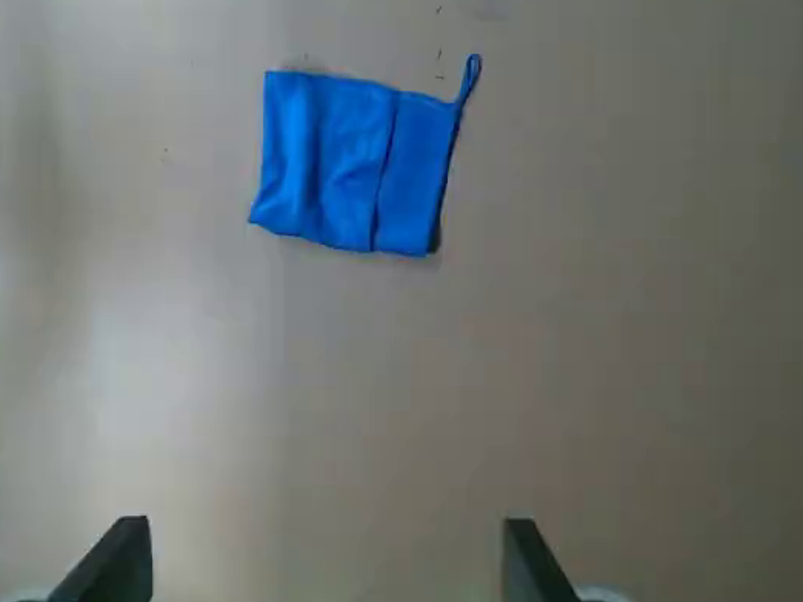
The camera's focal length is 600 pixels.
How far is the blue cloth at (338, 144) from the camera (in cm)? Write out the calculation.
Real size: about 17.0 cm
Endpoints: (263, 136), (450, 157)
Apparent size = sqrt((450 - 263)^2 + (157 - 136)^2) = 188 px
Distance = focal length * real size / apparent size = 600 * 17.0 / 188 = 54.3 cm
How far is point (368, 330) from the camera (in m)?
0.580
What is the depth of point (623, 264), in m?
0.560
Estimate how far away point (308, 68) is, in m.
0.534
